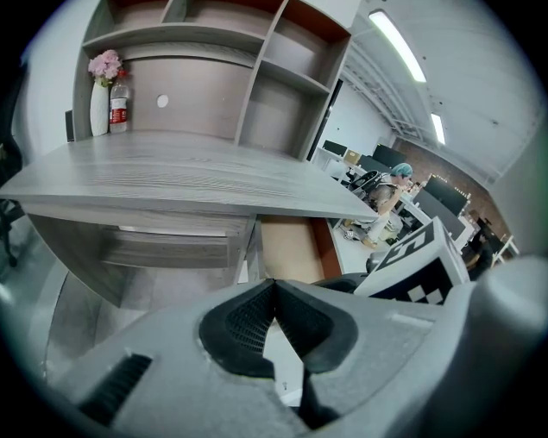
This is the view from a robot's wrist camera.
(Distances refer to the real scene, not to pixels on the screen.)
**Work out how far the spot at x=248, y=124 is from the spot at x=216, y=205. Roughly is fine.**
The distance is about 18 inches.

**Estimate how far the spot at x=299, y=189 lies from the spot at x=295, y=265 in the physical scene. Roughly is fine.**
About 7 inches, straight-line.

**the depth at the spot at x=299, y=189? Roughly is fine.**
Looks like 9 inches.

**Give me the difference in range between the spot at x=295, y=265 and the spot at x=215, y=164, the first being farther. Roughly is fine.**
About 3 inches.

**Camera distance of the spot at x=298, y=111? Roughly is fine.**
About 17 inches.

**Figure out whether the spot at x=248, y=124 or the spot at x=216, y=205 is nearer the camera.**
I'd say the spot at x=216, y=205.

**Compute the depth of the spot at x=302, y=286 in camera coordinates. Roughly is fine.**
Maybe 4 inches.

